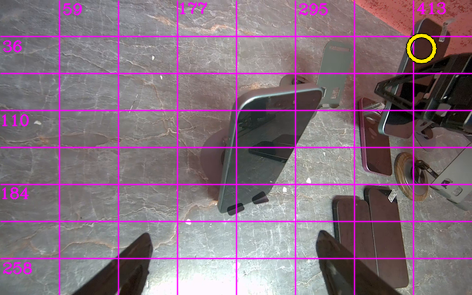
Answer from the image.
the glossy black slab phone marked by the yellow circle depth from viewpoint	229 mm
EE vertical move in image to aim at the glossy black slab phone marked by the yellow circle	up
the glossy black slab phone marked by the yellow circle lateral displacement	right: 261 mm
